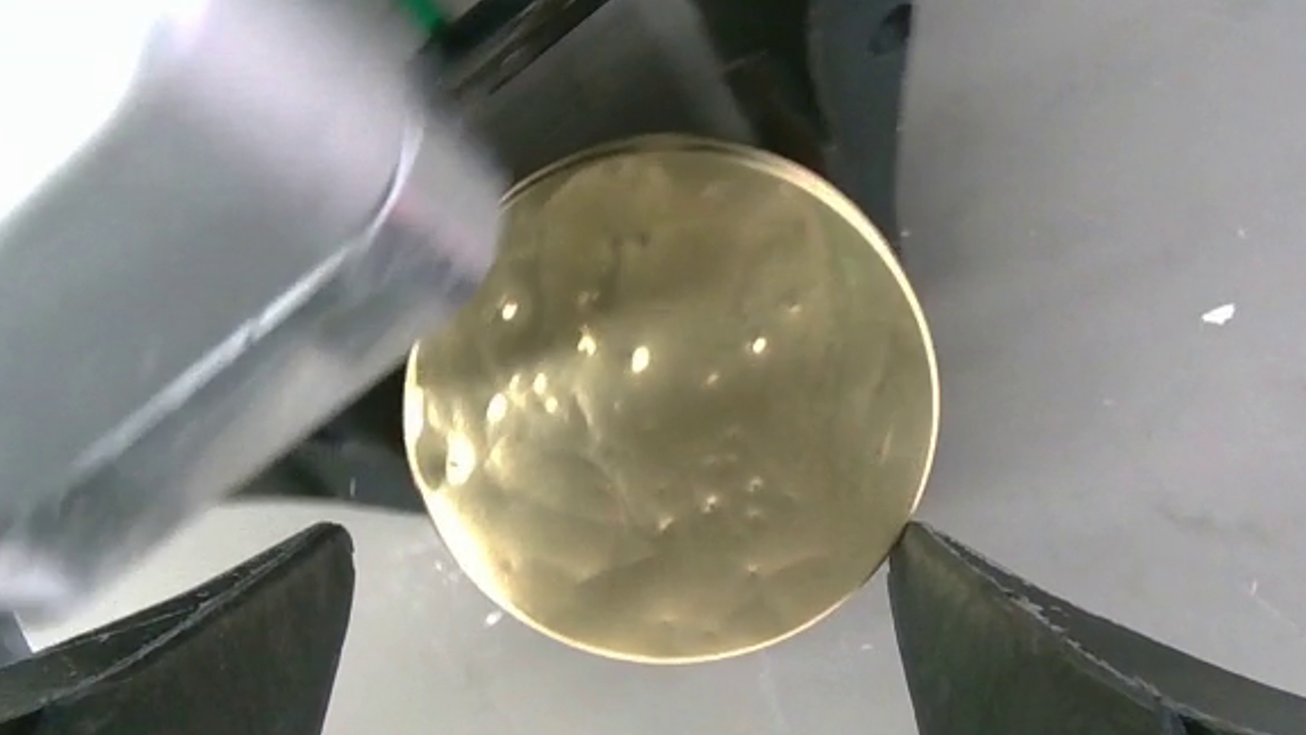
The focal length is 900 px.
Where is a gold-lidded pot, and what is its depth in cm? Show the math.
Location: (674, 417)
Endpoints: (542, 630), (818, 177)
Apparent span = √((818 - 542)² + (630 - 177)²) = 530 px
Physical span ≈ 8.2 cm
Distance = focal length × physical span / apparent span = 900 × 8.2 / 530 = 13.9 cm
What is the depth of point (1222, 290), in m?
0.189
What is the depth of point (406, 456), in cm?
14.8
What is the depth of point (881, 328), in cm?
13.0
